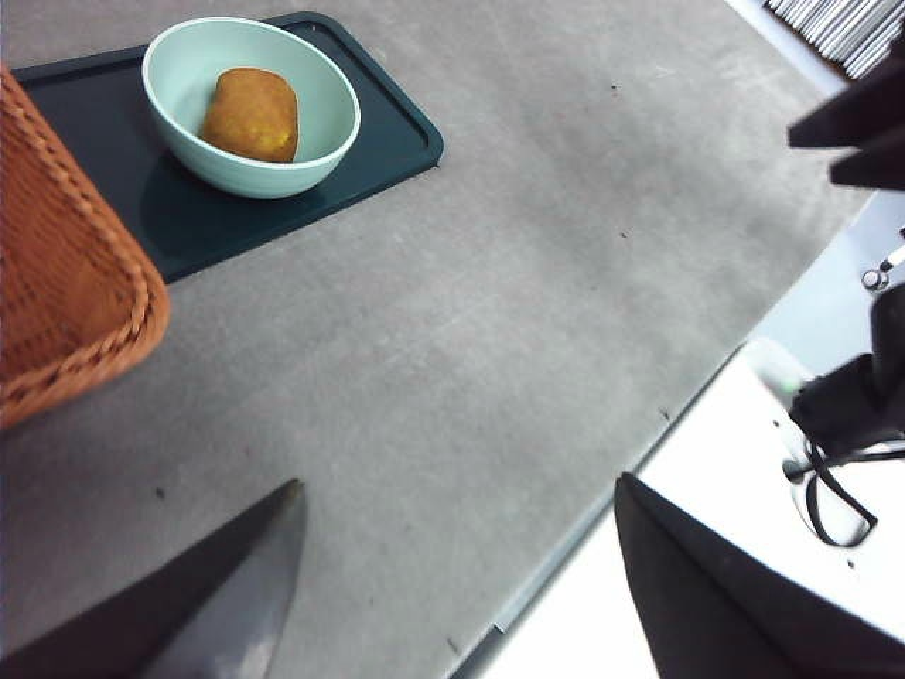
### left or right of the jaws: the brown oval fruit @ (x=252, y=112)
left

### Which way is the bowl @ (x=187, y=57), left or right of the gripper jaws?
left

### How far should I advance the hand so its fingertips are level with the bowl @ (x=187, y=57) in centimetres?
32.0 cm

### How far ahead of the fingertips, in the direction they point, is the brown oval fruit @ (x=252, y=112) in centimetres?
29.3 cm

